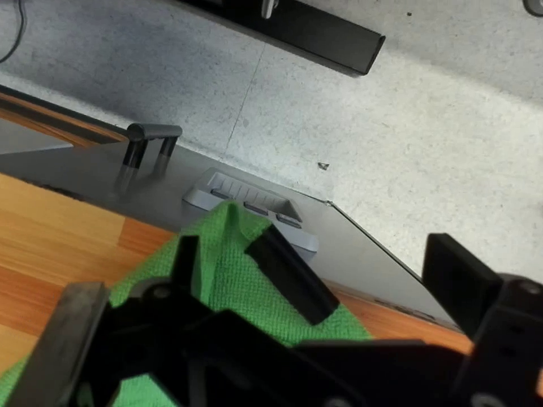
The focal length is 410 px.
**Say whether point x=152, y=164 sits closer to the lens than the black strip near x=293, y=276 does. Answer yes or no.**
no

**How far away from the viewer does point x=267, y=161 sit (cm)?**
Roughly 77.9 centimetres.

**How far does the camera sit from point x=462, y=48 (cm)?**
It's about 76.1 centimetres away.

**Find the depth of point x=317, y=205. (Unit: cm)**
It's 67.0 centimetres away.

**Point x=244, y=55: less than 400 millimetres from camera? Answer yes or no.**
no

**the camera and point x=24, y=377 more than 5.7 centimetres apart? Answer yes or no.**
yes

